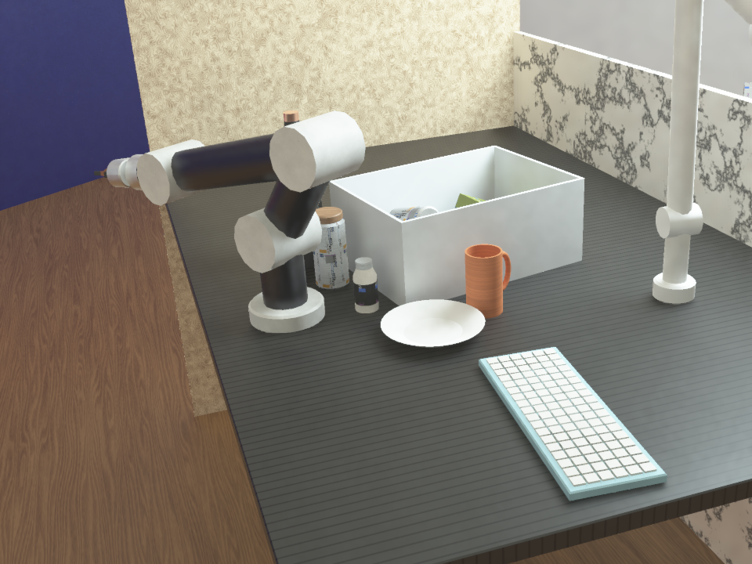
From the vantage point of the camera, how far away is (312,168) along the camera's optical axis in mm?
1381

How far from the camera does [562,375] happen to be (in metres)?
1.372

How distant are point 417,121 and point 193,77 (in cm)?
66.4

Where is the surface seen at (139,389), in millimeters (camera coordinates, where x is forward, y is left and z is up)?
(3010, 785, -357)

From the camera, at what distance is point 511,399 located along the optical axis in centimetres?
131.8

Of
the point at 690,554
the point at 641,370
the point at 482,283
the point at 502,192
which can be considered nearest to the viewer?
the point at 641,370

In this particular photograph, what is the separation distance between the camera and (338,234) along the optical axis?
1702 mm

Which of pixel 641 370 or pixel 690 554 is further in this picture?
pixel 690 554

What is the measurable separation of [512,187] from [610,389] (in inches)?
27.50

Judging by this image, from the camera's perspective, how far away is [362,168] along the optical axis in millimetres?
2477

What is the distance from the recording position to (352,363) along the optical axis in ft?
4.849

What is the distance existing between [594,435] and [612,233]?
0.796 metres

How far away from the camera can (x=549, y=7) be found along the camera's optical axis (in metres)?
4.975

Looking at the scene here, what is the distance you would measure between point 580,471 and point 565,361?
29.1 cm

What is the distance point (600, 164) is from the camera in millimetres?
2322

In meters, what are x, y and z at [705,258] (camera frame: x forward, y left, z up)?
(1.770, -0.642, 0.045)

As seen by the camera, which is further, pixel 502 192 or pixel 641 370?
pixel 502 192
